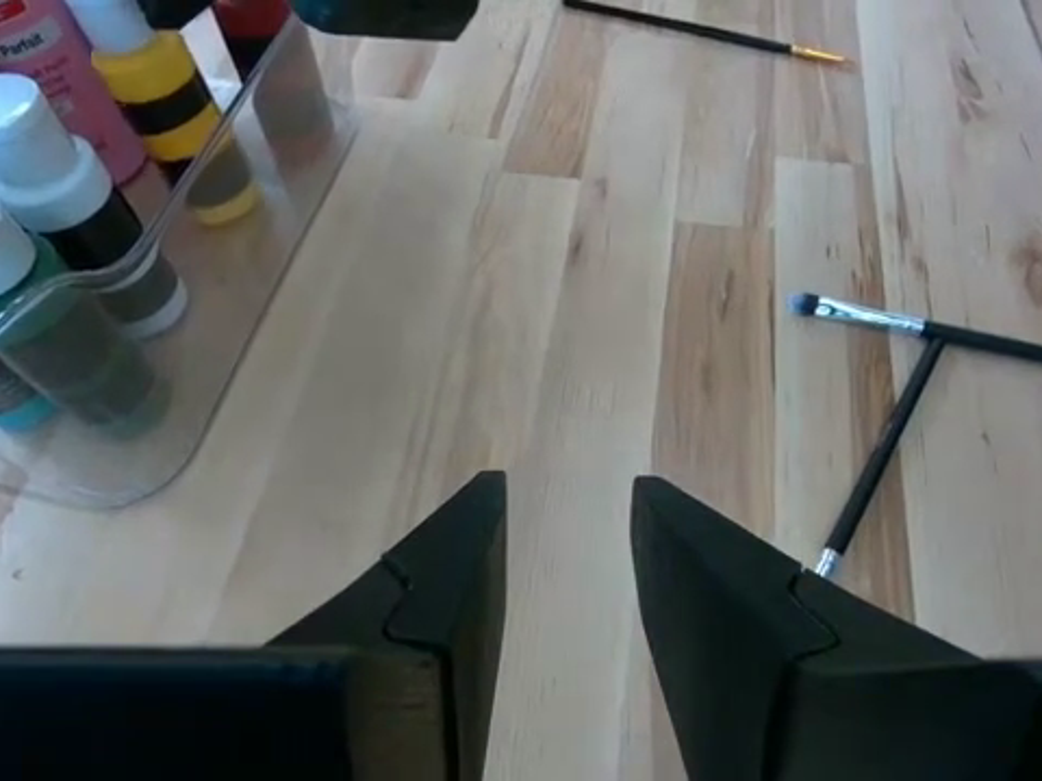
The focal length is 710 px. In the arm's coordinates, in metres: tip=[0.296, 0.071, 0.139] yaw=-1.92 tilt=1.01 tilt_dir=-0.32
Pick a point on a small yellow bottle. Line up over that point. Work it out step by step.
Small yellow bottle: at (144, 61)
Going straight down, the gripper lands at: (568, 718)
Offset right in the image ≈ -0.146 m
Offset up in the image ≈ 0.200 m
Image right, in the arm's axes = (cos(yaw), sin(yaw)) = (cos(-1.92), sin(-1.92)) = (-0.342, -0.940)
Image up, in the arm's axes = (-sin(yaw), cos(yaw)) = (0.940, -0.342)
Move = offset right · image right + offset up · image up = -0.146 · (-0.342, -0.940) + 0.200 · (0.940, -0.342) = (0.238, 0.069) m
Target = tip + move = (0.296, 0.071) + (0.238, 0.069) = (0.534, 0.140) m
Distance to move = √(0.238² + 0.069²) = 0.248 m
Lined up to begin with (within 0.02 m)? 0.248 ≥ 0.02, so no
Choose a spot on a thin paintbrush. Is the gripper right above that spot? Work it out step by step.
Thin paintbrush: at (808, 304)
Going straight down, the gripper lands at: (568, 718)
Offset right in the image ≈ 0.102 m
Offset up in the image ≈ 0.149 m
Image right, in the arm's axes = (cos(yaw), sin(yaw)) = (cos(-1.92), sin(-1.92)) = (-0.342, -0.940)
Image up, in the arm's axes = (-sin(yaw), cos(yaw)) = (0.940, -0.342)
Move = offset right · image right + offset up · image up = 0.102 · (-0.342, -0.940) + 0.149 · (0.940, -0.342) = (0.105, -0.147) m
Target = tip + move = (0.296, 0.071) + (0.105, -0.147) = (0.401, -0.076) m
Distance to move = √(0.105² + (-0.147)²) = 0.181 m
Lined up (within 0.02 m)? 0.181 ≥ 0.02, so no
